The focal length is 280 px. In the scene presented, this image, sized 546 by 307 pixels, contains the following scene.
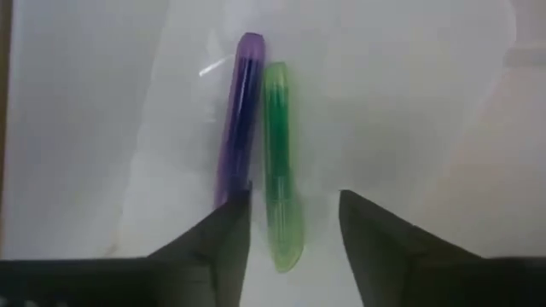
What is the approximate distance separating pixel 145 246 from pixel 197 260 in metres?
0.09

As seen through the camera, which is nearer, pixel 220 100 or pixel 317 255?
pixel 220 100

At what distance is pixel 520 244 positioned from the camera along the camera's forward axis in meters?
0.13

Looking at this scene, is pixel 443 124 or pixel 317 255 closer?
pixel 443 124

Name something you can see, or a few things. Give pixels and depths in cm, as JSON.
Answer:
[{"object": "green marker", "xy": [281, 162], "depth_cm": 11.0}, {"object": "purple marker", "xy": [240, 120], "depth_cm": 10.5}]

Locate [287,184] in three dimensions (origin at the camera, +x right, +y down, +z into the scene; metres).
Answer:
(0.007, 0.012, 0.113)

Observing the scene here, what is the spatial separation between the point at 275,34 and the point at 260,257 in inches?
3.89

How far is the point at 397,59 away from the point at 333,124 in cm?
3.4

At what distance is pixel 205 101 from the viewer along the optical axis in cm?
11.0

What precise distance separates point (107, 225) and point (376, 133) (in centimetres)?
12.9

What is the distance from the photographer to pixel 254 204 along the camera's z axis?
0.12 m

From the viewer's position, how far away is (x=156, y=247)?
133 mm

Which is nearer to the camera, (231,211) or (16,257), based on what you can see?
(231,211)

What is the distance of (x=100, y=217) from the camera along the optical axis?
0.13m

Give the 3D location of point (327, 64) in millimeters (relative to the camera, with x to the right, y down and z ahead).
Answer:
(22, -35, 104)

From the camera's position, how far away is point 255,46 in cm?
9.9

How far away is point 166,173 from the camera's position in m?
0.12

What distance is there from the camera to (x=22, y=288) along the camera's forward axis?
35 mm
